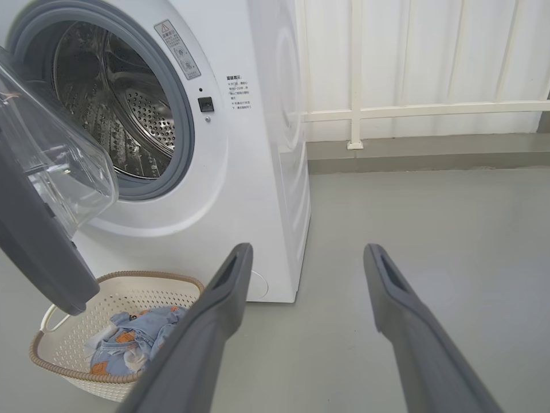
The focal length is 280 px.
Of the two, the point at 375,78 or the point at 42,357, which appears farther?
the point at 375,78

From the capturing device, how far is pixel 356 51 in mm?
1022

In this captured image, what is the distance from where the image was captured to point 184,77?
0.424m

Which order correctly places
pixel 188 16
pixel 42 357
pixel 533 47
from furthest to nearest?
pixel 533 47 → pixel 42 357 → pixel 188 16

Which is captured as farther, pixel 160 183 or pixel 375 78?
pixel 375 78

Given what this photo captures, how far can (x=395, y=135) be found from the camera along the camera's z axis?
1.288 metres

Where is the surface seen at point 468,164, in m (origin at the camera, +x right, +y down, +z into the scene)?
(0.796, -0.171, 1.099)

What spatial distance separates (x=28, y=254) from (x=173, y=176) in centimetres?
28.7

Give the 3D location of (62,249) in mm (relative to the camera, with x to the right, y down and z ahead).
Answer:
(-198, 40, 276)

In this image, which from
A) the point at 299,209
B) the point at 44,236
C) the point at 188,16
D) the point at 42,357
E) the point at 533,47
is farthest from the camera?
the point at 533,47

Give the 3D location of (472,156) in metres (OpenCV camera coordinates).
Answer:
(0.793, -0.200, 1.073)

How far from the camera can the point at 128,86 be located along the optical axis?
2.450 ft

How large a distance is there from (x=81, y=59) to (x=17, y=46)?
194 mm

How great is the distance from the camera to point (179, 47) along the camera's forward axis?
15.81 inches

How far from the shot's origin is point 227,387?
1.695ft

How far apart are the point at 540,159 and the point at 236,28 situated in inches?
49.66

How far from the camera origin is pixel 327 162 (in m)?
1.198

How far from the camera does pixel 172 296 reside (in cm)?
62.8

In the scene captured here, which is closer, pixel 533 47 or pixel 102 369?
pixel 102 369

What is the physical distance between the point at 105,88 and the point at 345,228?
0.745 meters

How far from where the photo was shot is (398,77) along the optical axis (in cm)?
108.0

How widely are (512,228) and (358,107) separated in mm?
691

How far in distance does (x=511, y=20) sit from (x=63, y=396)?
5.368 feet
